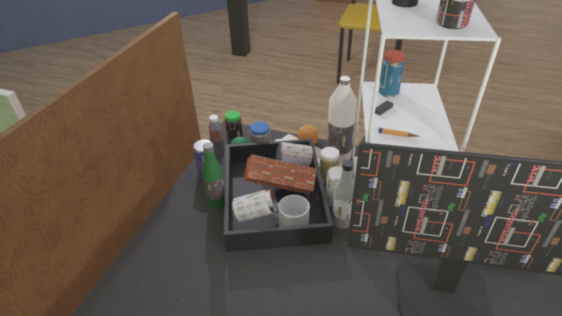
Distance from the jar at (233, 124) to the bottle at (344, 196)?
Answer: around 1.9 feet
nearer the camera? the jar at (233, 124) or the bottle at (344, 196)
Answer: the bottle
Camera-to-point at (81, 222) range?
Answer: around 4.0 feet
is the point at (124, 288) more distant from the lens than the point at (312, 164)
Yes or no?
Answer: no
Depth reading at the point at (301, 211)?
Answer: around 4.2 feet
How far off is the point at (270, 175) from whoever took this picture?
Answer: around 4.0 feet
